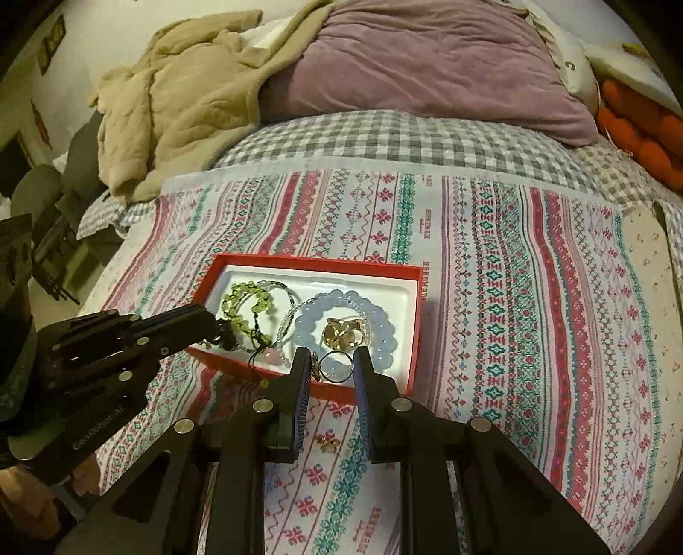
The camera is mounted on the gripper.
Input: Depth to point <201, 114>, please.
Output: I'd say 459 millimetres.
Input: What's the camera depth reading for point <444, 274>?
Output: About 229 millimetres.
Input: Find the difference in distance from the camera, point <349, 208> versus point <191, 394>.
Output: Estimated 83 millimetres.
